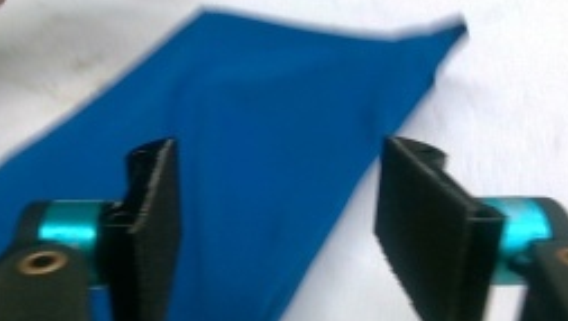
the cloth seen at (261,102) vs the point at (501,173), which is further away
cloth seen at (261,102)
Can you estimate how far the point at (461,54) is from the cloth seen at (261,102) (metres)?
0.117
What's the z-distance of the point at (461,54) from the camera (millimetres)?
289
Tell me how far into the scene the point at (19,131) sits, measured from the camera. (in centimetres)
26.7
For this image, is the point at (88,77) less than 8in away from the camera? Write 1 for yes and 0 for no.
0
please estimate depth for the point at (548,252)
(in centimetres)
7.5
